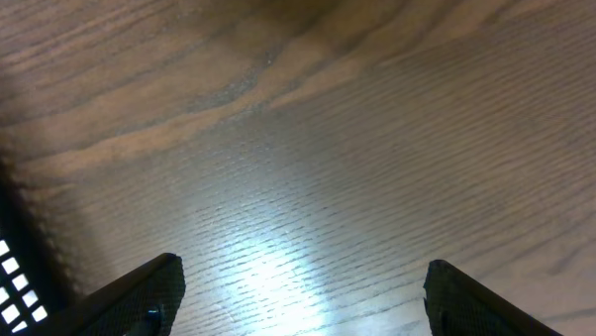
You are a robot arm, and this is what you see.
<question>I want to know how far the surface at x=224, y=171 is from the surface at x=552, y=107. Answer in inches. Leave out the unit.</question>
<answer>8.5</answer>
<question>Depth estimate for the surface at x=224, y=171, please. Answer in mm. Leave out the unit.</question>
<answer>213</answer>
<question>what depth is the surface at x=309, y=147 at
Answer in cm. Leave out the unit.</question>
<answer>20.9</answer>
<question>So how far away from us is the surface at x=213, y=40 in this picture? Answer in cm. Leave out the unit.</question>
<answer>19.6</answer>
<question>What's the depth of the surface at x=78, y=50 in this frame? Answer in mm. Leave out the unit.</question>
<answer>199</answer>
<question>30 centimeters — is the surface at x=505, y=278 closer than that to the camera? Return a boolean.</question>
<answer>true</answer>
